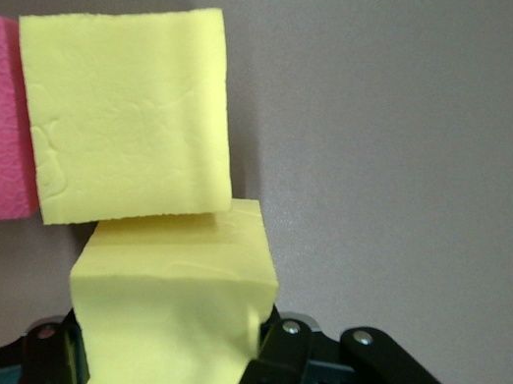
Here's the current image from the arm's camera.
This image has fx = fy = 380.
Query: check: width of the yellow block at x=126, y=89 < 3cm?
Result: Nope.
